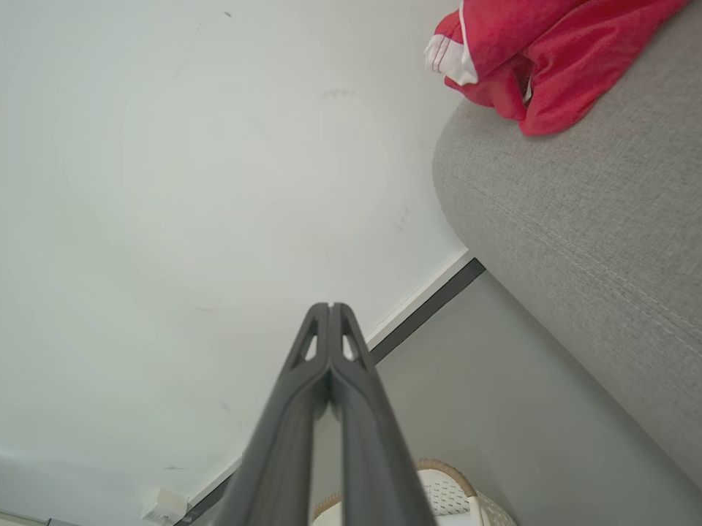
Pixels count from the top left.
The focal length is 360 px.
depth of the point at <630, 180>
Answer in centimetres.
20.1

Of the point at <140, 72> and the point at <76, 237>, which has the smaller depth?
point at <140, 72>

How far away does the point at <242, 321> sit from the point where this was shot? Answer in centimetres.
67.4

